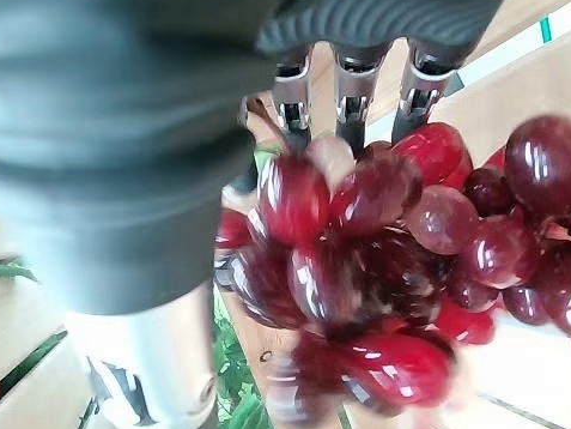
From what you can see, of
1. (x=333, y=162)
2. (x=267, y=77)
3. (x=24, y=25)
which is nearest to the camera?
(x=24, y=25)

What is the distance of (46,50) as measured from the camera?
0.044 m

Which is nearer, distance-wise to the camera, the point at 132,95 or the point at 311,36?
the point at 132,95

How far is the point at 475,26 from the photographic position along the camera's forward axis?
8.2 cm

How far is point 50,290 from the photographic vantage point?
66 millimetres

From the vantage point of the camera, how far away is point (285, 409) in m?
0.110

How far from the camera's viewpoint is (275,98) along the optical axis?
0.142 m

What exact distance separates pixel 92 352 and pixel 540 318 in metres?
0.118

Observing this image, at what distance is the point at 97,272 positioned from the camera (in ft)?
0.202

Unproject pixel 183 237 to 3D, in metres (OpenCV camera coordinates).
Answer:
(-0.017, 0.004, 0.064)

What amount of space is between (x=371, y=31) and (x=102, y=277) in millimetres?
67

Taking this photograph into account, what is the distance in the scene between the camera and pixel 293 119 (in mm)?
158

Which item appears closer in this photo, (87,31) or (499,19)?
(87,31)

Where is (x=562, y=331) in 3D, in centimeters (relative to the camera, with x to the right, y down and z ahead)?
(7.8, 3.3, 10.3)

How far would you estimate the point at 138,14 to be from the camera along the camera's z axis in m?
0.044

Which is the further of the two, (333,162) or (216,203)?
(333,162)

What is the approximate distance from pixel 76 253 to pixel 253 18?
0.141ft

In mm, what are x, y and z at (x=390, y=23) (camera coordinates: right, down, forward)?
(20, -36, 76)

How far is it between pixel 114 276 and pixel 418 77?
0.111 meters

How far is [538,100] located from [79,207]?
0.172 meters

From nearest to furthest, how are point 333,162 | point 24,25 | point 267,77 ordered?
1. point 24,25
2. point 267,77
3. point 333,162

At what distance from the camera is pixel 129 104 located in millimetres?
48

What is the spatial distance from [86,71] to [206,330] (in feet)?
0.179
